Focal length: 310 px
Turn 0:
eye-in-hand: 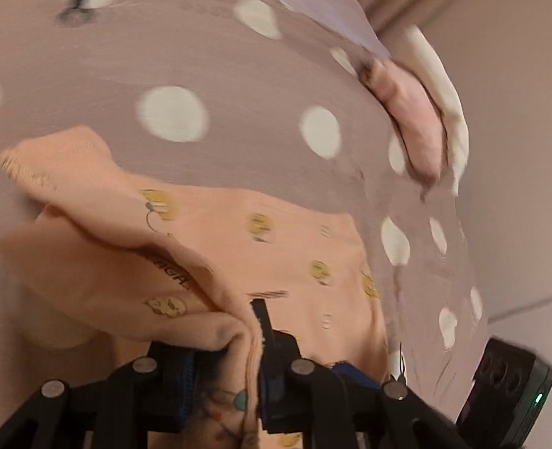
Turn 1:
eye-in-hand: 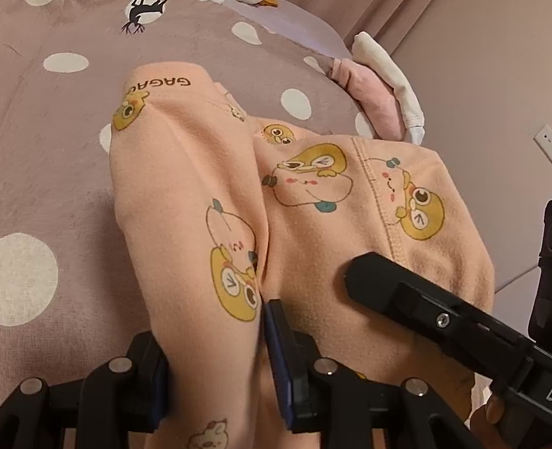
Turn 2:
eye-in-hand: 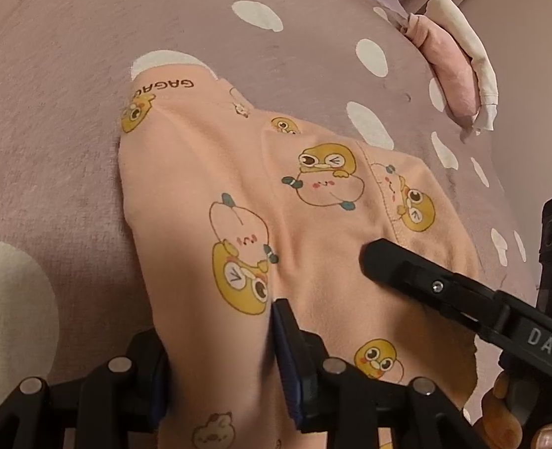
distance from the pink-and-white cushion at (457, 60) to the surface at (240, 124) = 53.7 cm
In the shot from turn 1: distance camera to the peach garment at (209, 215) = 10.2 cm
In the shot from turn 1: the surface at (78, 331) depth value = 15.3 cm
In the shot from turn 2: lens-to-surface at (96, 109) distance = 13.9 cm
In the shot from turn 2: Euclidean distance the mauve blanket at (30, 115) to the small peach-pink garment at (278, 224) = 14.3 cm
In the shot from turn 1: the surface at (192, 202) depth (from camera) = 9.7 cm
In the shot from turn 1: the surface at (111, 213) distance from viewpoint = 21.9 cm
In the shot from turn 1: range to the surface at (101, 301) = 17.4 cm
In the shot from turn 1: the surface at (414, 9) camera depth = 114.5 cm
